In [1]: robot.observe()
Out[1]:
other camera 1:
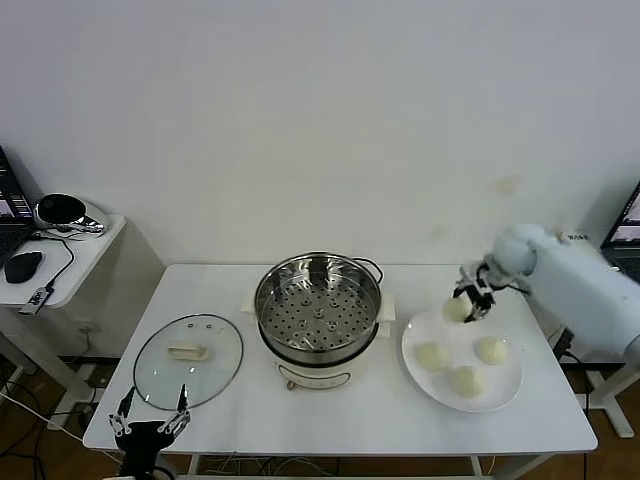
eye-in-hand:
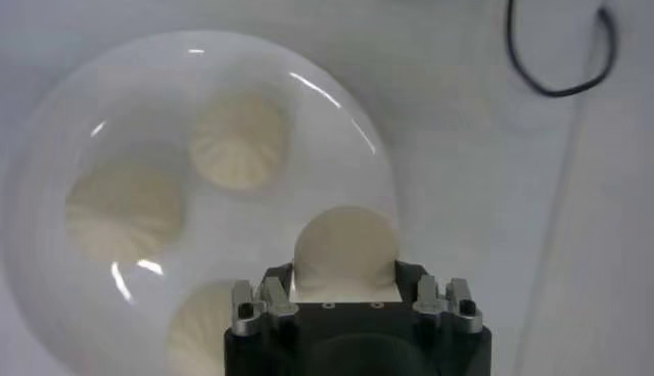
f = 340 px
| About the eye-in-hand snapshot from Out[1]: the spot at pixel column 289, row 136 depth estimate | 300 mm |
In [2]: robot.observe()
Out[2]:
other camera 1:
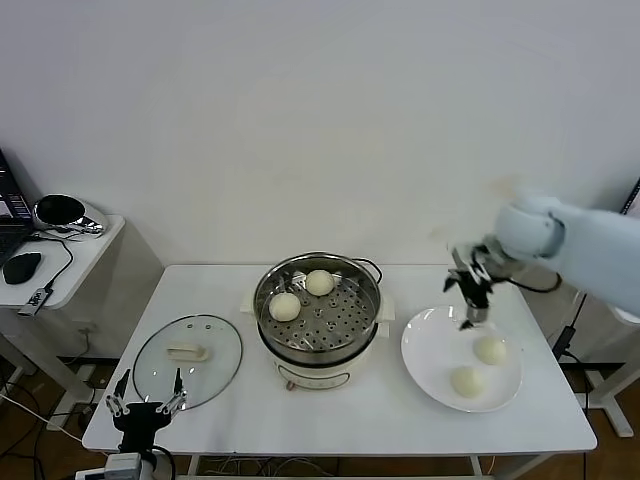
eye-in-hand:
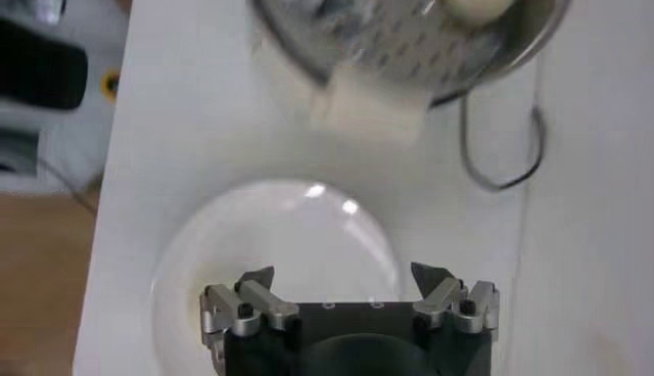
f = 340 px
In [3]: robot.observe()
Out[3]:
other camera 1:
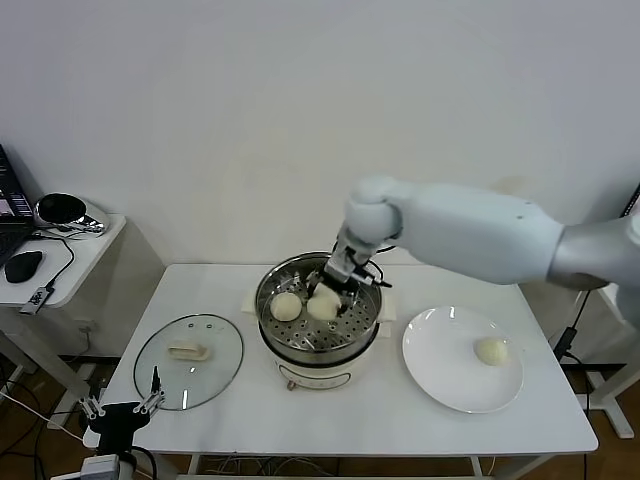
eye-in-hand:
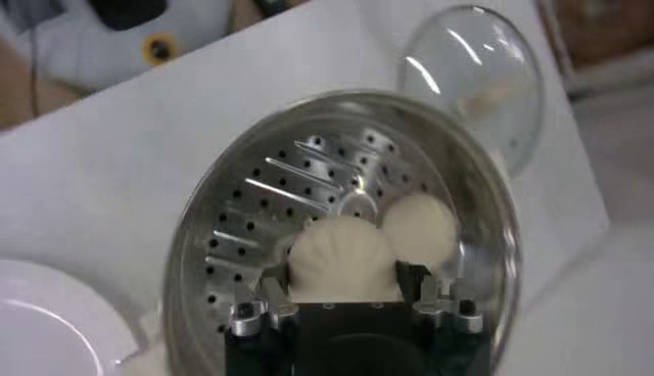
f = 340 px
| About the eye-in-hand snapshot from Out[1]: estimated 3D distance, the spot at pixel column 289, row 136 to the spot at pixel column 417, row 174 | 135 mm |
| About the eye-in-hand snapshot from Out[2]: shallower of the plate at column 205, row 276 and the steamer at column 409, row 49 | the steamer |
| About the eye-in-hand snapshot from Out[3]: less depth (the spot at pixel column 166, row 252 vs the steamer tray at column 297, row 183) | the steamer tray at column 297, row 183 |
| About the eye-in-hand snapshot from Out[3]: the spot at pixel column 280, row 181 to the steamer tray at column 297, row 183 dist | 16 mm |
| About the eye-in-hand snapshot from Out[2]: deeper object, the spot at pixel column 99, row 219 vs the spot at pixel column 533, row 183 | the spot at pixel column 533, row 183 |
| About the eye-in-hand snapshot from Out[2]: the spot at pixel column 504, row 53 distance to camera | 316 mm |
